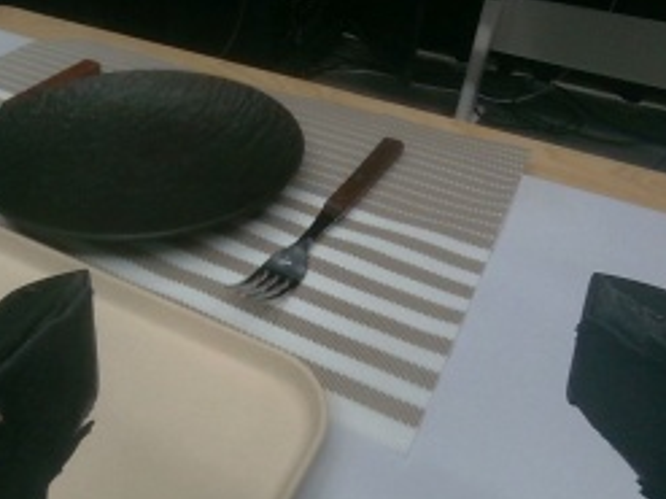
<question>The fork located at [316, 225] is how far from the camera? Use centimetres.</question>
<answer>34.6</answer>
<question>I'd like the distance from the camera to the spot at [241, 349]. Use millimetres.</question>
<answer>260</answer>
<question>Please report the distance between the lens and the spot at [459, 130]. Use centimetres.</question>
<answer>50.7</answer>
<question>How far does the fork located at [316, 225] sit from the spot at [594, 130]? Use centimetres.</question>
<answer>178.4</answer>
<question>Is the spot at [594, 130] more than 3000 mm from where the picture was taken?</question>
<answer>No.</answer>
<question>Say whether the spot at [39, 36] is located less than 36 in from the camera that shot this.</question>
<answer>Yes.</answer>
